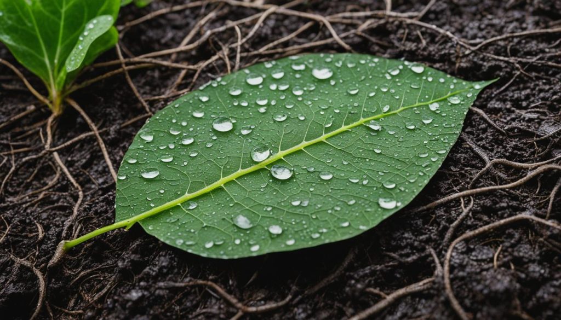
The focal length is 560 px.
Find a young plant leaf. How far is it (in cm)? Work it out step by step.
Location: (291, 155)
Edge pixels: (69, 245), (486, 84)
Apparent size = sqrt((486 - 69)**2 + (245 - 84)**2) = 447 px
True size ~ 10.5 cm
Depth = focal length * true size / apparent size = 560 * 10.5 / 447 = 13.2 cm
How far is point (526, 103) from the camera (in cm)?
14.4
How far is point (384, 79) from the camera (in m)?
0.144
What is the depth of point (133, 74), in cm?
17.1
